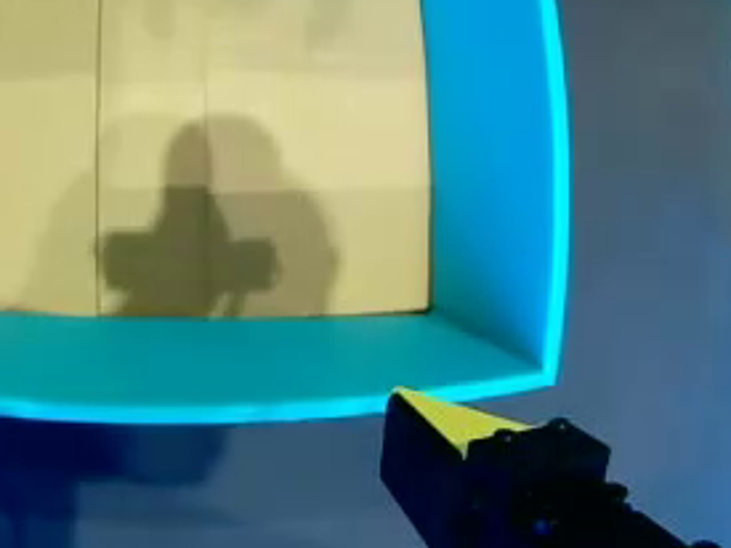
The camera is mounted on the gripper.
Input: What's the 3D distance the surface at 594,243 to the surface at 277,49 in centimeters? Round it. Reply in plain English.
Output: The actual distance between the surface at 594,243 and the surface at 277,49 is close to 28 cm.
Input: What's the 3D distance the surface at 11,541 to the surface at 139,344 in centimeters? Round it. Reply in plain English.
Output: The actual distance between the surface at 11,541 and the surface at 139,344 is close to 22 cm.
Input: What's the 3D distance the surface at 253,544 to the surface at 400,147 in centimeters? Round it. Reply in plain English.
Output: The actual distance between the surface at 253,544 and the surface at 400,147 is close to 29 cm.
